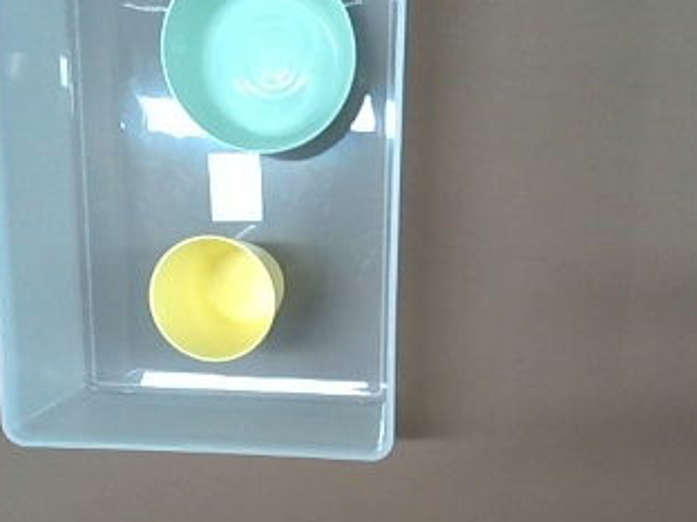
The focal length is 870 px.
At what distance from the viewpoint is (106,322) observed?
2.090 ft

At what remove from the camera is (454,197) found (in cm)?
59.8

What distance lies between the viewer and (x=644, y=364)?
589mm

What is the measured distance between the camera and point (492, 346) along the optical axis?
0.602 meters

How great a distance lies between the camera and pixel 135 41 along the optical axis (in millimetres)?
619

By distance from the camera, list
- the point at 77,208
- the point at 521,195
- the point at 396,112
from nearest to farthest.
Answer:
the point at 396,112
the point at 521,195
the point at 77,208

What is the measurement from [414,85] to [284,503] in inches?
12.20

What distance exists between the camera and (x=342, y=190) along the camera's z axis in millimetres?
608

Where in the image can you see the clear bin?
(36,170)

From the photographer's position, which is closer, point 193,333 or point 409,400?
point 193,333

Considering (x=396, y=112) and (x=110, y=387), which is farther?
(x=110, y=387)

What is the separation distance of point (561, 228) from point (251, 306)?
0.217 m

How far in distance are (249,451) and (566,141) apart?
11.47 inches

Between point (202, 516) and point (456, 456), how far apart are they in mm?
195

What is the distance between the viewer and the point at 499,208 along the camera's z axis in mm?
594

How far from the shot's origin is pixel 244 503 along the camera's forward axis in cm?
63.4

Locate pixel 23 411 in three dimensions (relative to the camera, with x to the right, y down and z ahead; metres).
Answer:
(-0.203, 0.096, 0.562)

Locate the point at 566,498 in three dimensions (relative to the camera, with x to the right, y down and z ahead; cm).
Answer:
(15.8, 17.3, 60.3)
